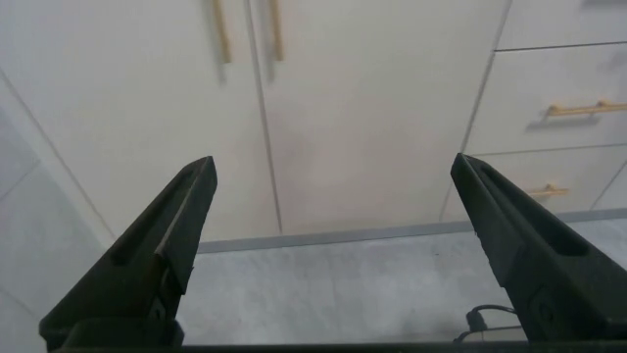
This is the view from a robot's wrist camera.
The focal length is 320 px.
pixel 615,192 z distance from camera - 83.2 centimetres
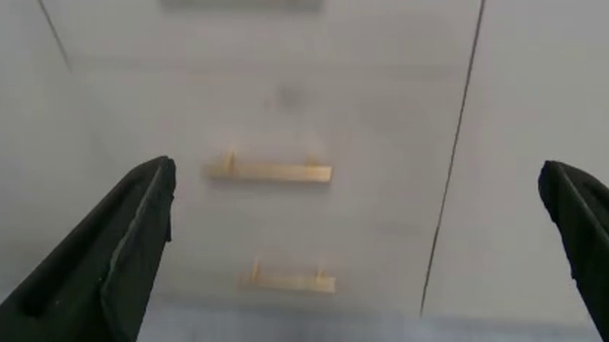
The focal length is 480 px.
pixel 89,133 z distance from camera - 59.7 centimetres
